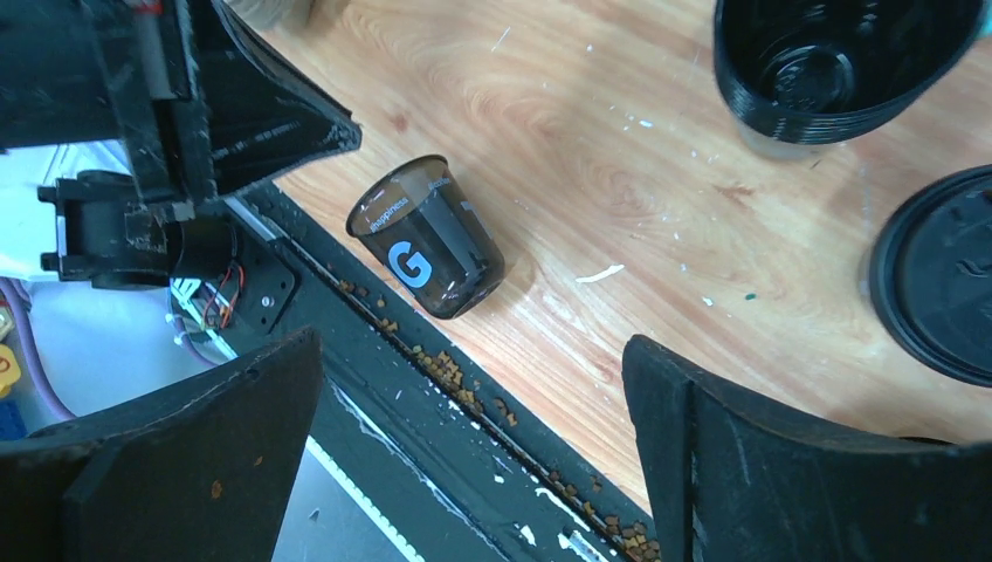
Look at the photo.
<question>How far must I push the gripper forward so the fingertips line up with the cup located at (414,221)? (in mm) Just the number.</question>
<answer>147</answer>
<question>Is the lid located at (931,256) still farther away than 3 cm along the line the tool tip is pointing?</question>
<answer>Yes</answer>
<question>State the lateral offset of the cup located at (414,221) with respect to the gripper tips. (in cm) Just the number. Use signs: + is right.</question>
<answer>-4.3</answer>
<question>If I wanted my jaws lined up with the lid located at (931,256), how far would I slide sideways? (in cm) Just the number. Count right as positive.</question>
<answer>+17.9</answer>
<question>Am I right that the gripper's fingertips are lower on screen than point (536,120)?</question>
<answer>Yes</answer>
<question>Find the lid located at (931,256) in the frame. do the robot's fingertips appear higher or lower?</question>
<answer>Lower</answer>
